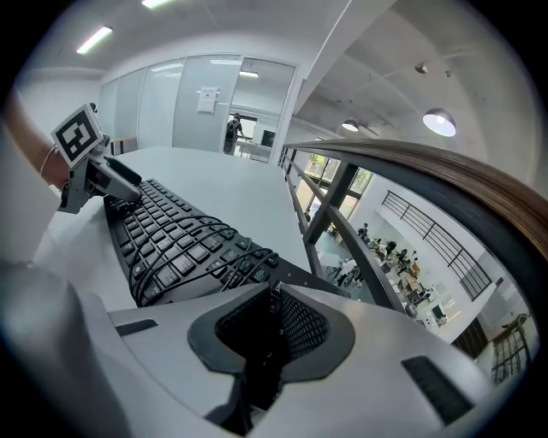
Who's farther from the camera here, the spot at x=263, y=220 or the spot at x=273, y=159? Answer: It's the spot at x=273, y=159.
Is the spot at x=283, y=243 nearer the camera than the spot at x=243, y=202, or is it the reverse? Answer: the spot at x=283, y=243
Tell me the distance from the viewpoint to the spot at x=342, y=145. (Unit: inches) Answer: About 14.5 inches.
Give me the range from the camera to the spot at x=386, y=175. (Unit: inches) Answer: 8.0 inches.
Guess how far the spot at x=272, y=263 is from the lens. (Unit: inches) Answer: It's about 5.5 inches away.
